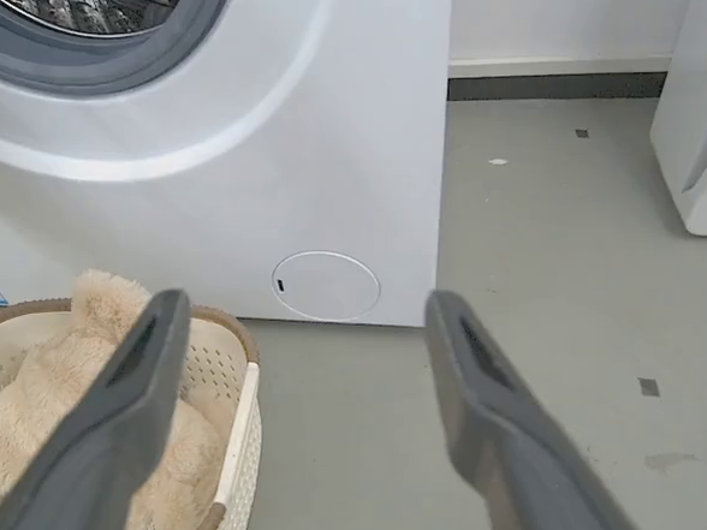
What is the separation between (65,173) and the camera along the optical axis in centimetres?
54.2

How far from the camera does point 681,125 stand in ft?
2.493

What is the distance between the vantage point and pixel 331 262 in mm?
589

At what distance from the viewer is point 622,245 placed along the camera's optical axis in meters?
0.764

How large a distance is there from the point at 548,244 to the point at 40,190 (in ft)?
1.955

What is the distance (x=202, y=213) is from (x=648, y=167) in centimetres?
63.7

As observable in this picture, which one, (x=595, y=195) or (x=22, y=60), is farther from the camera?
(x=595, y=195)

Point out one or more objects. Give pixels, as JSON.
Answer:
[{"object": "beige plush toy", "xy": [35, 424]}]

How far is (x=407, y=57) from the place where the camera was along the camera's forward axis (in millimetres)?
427

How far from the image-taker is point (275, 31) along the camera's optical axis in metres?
0.441

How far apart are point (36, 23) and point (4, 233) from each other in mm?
229

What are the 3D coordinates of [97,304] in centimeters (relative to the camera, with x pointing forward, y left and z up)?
(49.9, 22.4, -3.4)

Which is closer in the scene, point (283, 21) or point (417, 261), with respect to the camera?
point (283, 21)

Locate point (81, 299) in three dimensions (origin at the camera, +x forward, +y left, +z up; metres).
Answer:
(0.505, 0.243, -0.030)

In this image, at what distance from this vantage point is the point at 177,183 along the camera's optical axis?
1.746 feet

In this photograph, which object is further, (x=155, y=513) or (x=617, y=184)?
(x=617, y=184)

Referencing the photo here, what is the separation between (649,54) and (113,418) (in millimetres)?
1027

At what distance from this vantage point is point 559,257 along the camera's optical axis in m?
0.757
